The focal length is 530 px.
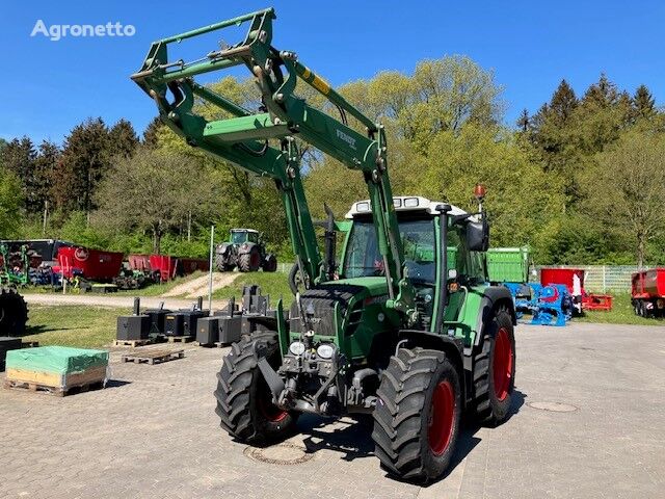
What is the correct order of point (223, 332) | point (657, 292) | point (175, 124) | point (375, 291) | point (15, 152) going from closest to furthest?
point (175, 124) → point (375, 291) → point (223, 332) → point (657, 292) → point (15, 152)

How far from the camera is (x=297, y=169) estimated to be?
5680mm

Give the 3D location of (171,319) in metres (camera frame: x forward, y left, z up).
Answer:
(13.59, 4.08, -1.78)

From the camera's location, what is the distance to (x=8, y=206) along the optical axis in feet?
134

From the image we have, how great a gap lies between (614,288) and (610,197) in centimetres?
581

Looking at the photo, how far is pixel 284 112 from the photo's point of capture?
407 centimetres

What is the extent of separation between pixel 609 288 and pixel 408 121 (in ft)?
60.8

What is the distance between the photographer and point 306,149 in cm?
3506

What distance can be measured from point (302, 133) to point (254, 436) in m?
3.06

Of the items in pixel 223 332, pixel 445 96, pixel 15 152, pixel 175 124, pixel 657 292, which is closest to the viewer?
pixel 175 124

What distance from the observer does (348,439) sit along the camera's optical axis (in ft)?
19.2

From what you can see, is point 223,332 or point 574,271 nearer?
point 223,332

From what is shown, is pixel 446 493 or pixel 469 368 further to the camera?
pixel 469 368

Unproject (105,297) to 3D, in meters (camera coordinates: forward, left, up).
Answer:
(26.91, 11.43, -2.43)

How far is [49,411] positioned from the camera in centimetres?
680

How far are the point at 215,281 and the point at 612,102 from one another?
44.5m

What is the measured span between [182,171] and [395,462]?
39.2m

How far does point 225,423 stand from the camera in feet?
17.7

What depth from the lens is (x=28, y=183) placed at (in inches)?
2628

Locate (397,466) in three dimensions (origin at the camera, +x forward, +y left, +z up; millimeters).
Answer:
(4469, -543, -1811)

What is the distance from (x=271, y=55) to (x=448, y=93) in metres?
38.3

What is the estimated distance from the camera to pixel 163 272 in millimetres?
34844
